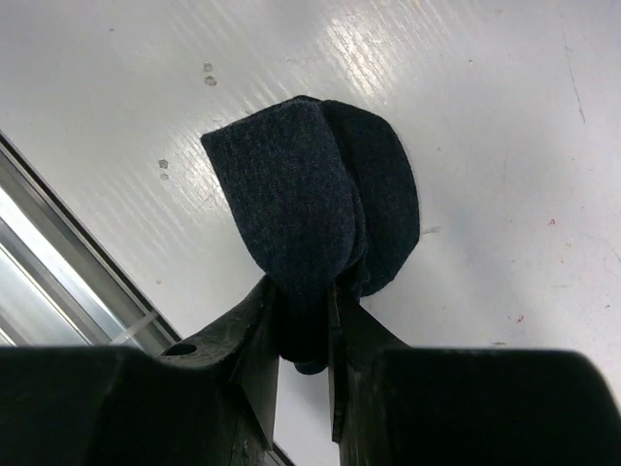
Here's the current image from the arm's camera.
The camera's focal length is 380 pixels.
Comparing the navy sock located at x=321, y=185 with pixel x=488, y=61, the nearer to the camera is the navy sock located at x=321, y=185.
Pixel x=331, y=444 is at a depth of seven centimetres.
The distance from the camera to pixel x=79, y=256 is seventeen centimetres.
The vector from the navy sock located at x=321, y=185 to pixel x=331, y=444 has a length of seven centimetres.
